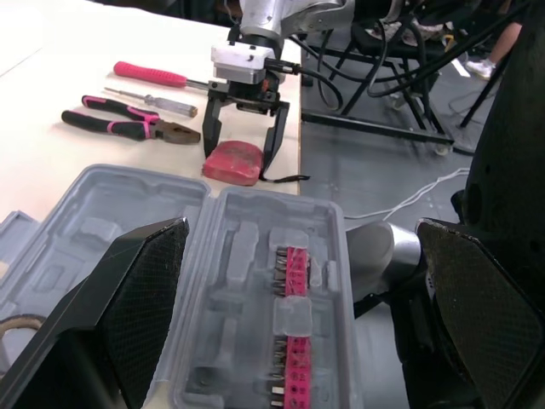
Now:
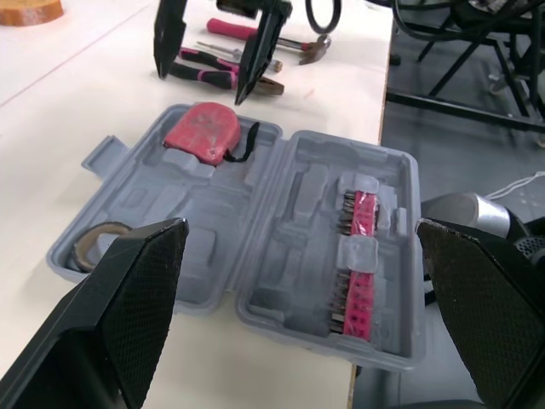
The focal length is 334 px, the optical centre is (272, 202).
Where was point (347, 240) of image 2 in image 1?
[282, 302]
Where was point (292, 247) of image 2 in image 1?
[228, 317]
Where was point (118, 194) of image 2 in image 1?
[26, 281]
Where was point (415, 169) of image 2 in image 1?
[340, 216]
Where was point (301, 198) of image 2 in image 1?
[233, 262]
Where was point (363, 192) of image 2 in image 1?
[294, 249]
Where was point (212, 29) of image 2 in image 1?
[120, 72]
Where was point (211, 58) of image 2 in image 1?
[121, 106]
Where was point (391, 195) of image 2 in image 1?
[321, 247]
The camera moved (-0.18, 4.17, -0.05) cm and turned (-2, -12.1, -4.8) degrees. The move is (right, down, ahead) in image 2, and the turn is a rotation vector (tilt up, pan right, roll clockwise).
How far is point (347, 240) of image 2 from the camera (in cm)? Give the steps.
In image 1: (282, 302)
Lens distortion: small
Without the rotation = (282, 302) rotated by (2, 12.1, 4.8) degrees = (345, 295)
Parallax in y = 295 - 240 = 55 px
Pixels from centre = 295 - 202 = 93 px
Depth = (focal length * move down - pixels from centre * move ahead) / parallax = (334 * 4.17 - 93 * (-0.05)) / 55 = (1392.78 - (-4.65)) / 55 = 1397.43 / 55 = 25.4 cm
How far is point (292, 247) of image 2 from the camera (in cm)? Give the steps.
In image 1: (228, 317)
Lens distortion: small
Without the rotation = (228, 317) rotated by (2, 12.1, 4.8) degrees = (290, 302)
Parallax in y = 302 - 247 = 55 px
Pixels from centre = 302 - 202 = 100 px
Depth = (focal length * move down - pixels from centre * move ahead) / parallax = (334 * 4.17 - 100 * (-0.05)) / 55 = (1392.78 - (-5)) / 55 = 1397.78 / 55 = 25.4 cm
